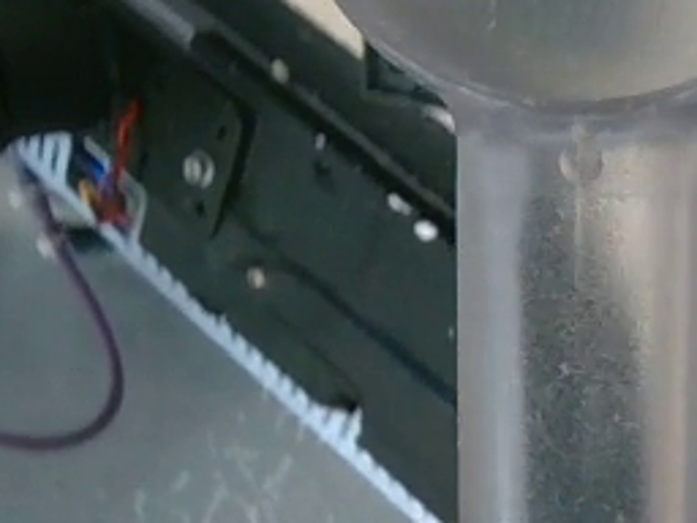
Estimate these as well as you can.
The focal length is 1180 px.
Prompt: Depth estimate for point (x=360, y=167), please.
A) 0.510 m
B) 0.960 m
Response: A) 0.510 m

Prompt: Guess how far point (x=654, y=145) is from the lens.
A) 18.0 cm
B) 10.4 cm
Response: B) 10.4 cm

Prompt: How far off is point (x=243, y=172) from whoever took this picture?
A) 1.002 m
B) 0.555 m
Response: B) 0.555 m

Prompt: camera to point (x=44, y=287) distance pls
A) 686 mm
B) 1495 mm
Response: A) 686 mm

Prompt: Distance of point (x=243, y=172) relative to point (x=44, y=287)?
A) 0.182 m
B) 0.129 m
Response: A) 0.182 m

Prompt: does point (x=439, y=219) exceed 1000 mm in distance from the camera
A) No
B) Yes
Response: A) No

